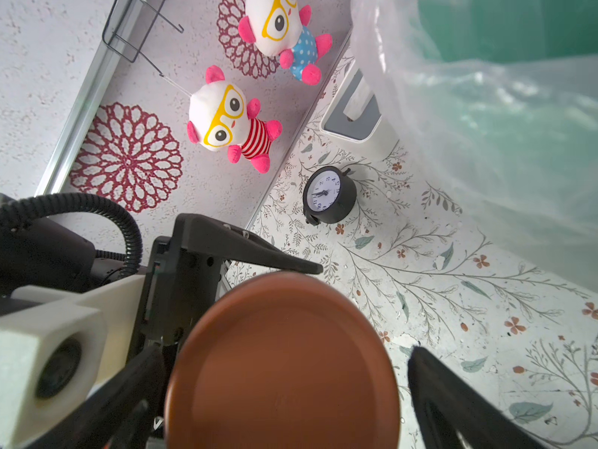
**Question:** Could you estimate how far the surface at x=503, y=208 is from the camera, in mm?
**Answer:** It's 85 millimeters away.

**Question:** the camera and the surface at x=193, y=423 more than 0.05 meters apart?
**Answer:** Yes.

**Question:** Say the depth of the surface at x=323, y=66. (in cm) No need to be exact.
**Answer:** The depth is 58 centimeters.

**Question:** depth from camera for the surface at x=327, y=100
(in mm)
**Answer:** Around 558 millimeters.

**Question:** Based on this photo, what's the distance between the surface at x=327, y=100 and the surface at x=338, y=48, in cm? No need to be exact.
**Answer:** ~15 centimeters

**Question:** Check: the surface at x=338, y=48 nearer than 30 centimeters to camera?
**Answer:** No.

